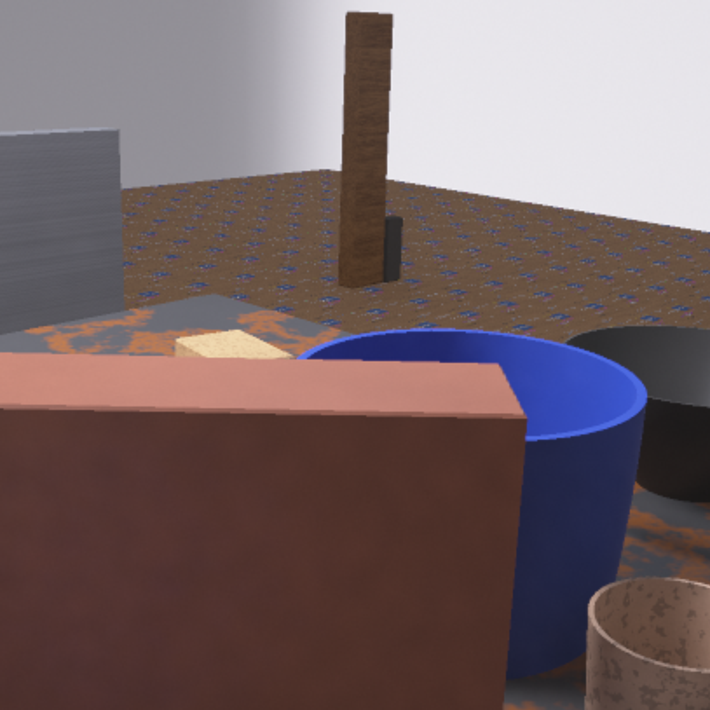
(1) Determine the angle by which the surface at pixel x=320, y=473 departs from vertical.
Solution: about 0°
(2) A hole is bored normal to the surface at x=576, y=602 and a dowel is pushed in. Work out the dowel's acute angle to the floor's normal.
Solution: about 85°
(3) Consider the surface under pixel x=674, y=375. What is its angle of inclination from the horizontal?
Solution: about 56°
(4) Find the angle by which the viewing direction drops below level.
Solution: about 17°
